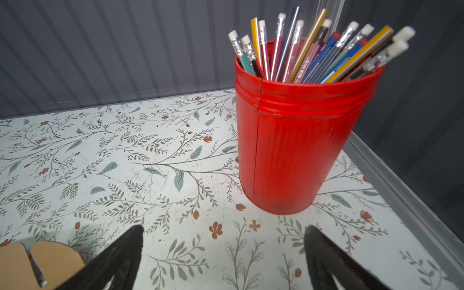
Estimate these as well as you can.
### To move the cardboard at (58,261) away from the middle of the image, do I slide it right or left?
left

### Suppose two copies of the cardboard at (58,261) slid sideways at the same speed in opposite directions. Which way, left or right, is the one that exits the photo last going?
right

